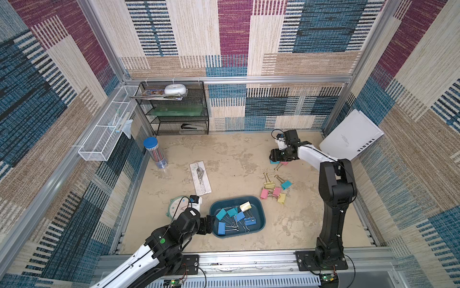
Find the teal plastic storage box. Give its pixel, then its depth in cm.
(232, 216), 85.5 cm
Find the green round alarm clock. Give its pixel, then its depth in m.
(176, 204), 0.892 m
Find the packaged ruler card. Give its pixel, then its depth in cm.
(202, 186), 97.2 cm
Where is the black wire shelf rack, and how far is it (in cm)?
(169, 106), 106.6 cm
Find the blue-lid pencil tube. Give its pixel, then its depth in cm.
(151, 144), 91.5 cm
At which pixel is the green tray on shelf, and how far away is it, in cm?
(191, 109), 107.9 cm
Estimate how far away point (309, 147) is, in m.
0.718
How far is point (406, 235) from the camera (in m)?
0.705
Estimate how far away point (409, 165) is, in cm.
68.1
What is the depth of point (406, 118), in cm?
68.7
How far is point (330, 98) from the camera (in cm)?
108.3
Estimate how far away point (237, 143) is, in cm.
117.4
